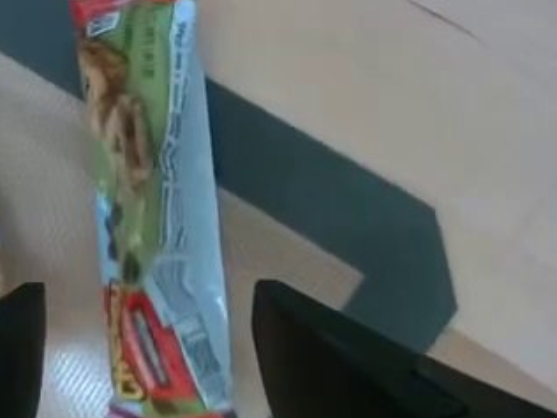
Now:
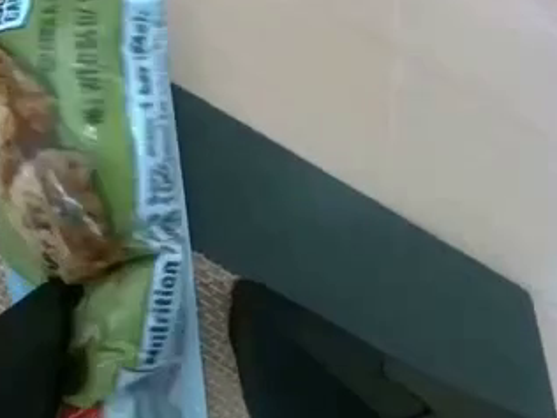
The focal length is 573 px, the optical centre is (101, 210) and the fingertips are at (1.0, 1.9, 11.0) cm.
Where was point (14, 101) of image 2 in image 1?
[107, 70]
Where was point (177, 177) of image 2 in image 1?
[205, 120]
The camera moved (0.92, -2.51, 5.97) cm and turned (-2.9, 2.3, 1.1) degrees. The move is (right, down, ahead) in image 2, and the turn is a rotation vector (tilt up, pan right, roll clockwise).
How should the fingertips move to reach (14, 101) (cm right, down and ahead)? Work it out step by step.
In image 1: (107, 70)
Lens distortion: small
Corrected for the turn = (107, 70) rotated by (2.9, -2.3, -1.1) degrees = (81, 39)
Shift in x = 81 - 14 = 67 px
Pixels from centre = 81 - 101 = -20 px
Depth = (focal length · move right - pixels from centre · move ahead) / shift = (573 · 0.92 - (-20) · 5.97) / 67 = (527.16 - (-119.4)) / 67 = 646.56 / 67 = 9.7 cm
Right of the camera = (x - centre x) · depth / focal length = (14 - 101) · 9.7 / 573 = -1.5 cm
Down from the camera = (y - centre y) · depth / focal length = (101 - 210) · 9.7 / 573 = -1.8 cm
Offset = (right, down, depth) - fingertips = (-1.5, -1.8, 9.7) - (1.0, 1.9, 11.0) = (-2.5, -3.7, -1.3) cm
Would the fingertips close on that exact spot? no
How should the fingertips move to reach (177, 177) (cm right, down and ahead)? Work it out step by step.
In image 1: (205, 120)
Lens distortion: small
Corrected for the turn = (205, 120) rotated by (2.9, -2.3, -1.1) degrees = (180, 89)
Shift in y = 89 - 177 = -88 px
Pixels from centre = 89 - 210 = -121 px
Depth = (focal length · move down - pixels from centre · move ahead) / shift = (573 · (-2.51) - (-121) · 5.97) / (-88) = (-1438.23 - (-722.37)) / (-88) = -715.86 / (-88) = 8.1 cm
Right of the camera = (x - centre x) · depth / focal length = (177 - 101) · 8.1 / 573 = 1.1 cm
Down from the camera = (y - centre y) · depth / focal length = (177 - 210) · 8.1 / 573 = -0.5 cm
Offset = (right, down, depth) - fingertips = (1.1, -0.5, 8.1) - (1.0, 1.9, 11.0) = (0.1, -2.4, -2.9) cm
Would the fingertips close on that exact spot? no
